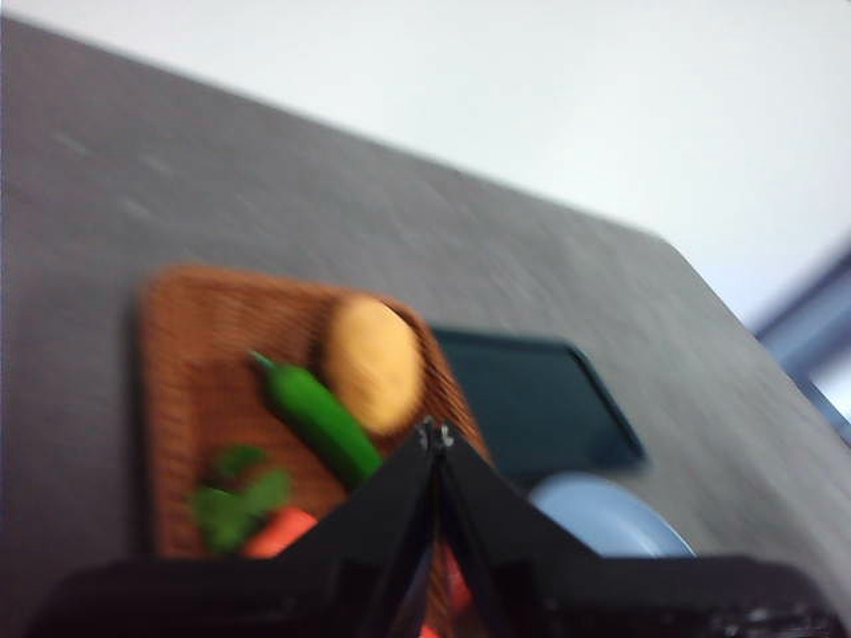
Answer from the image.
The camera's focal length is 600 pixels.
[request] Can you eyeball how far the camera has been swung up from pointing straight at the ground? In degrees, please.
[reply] ~57 deg
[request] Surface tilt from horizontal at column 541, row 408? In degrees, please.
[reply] ~1 deg
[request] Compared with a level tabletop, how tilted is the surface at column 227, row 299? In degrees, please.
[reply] ~75 deg
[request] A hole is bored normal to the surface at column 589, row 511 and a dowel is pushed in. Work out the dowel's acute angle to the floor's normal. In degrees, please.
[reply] ~12 deg
